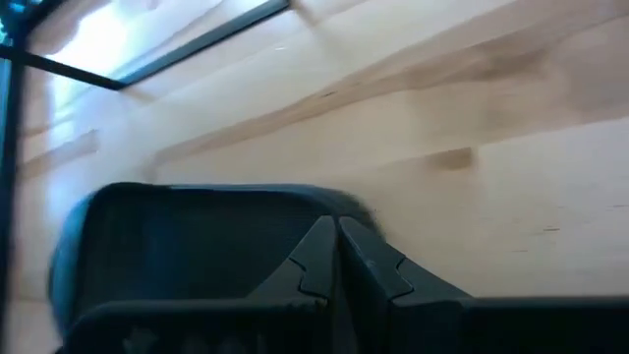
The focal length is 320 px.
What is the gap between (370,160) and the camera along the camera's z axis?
0.160 metres

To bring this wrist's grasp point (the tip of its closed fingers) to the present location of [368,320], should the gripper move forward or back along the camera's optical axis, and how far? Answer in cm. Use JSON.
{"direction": "back", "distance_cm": 3.5}

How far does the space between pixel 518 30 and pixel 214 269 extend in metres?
0.188

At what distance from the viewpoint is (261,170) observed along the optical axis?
0.196 meters

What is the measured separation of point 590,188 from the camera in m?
0.114

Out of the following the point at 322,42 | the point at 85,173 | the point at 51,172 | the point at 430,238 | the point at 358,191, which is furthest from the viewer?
the point at 51,172

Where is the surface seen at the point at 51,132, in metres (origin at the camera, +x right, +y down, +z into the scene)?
(-0.305, -0.052, 0.370)

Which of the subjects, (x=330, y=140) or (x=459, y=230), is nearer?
(x=459, y=230)

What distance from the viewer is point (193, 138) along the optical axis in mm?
233

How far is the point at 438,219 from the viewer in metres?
0.140

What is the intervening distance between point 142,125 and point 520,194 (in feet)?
0.900

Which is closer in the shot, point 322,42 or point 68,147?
point 322,42

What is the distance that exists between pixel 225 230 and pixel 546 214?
0.153m

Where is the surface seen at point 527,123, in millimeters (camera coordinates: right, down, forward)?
(85, -21, 126)

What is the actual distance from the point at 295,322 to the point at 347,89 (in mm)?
150

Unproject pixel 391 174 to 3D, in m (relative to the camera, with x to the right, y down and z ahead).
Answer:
(0.037, -0.001, 0.153)

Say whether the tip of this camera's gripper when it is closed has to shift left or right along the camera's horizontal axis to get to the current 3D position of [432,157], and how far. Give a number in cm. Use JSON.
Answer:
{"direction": "right", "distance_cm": 4.3}

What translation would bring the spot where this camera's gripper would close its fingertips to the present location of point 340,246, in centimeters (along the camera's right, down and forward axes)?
(-0.3, 0.2, -1.6)

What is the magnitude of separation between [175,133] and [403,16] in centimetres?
18.0

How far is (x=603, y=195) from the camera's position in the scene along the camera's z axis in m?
0.112

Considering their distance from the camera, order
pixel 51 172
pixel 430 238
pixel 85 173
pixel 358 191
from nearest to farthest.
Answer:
pixel 430 238 < pixel 358 191 < pixel 85 173 < pixel 51 172

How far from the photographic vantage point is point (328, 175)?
171 mm

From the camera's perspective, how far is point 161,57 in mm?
267

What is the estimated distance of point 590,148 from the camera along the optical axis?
4.54 inches

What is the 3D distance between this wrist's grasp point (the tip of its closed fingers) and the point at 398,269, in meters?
0.040

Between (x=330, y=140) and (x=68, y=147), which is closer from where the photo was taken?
(x=330, y=140)

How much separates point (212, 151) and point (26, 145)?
1.154 feet
